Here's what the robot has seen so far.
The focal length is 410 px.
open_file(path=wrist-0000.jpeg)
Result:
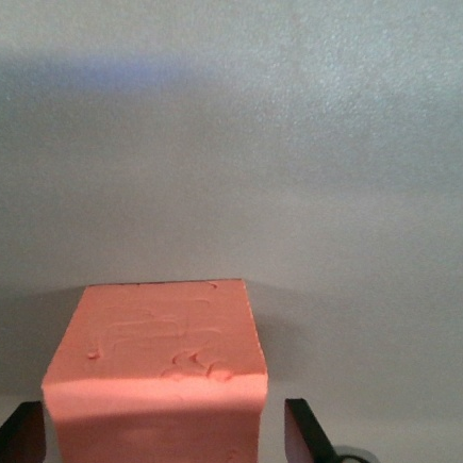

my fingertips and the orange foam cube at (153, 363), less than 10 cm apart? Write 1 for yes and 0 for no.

1

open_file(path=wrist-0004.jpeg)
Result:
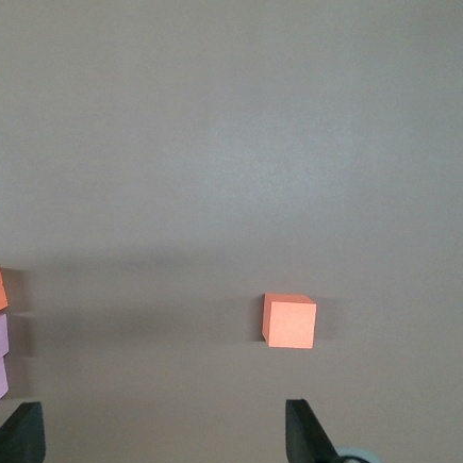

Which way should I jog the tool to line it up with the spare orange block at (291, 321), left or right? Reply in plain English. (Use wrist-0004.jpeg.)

Right.

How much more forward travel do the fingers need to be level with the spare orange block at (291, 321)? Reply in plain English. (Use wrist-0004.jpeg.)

Something like 37.4 cm.

